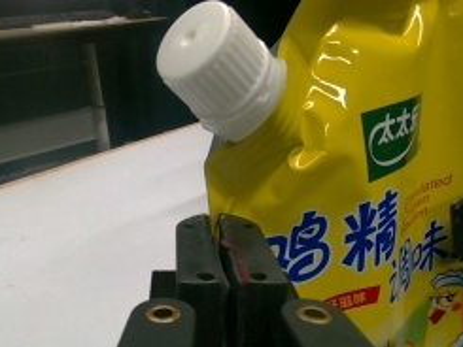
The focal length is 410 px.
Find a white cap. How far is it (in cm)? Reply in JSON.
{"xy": [220, 70], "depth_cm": 9.4}
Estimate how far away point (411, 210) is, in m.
0.128
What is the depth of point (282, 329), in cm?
7.0
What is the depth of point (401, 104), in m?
0.106
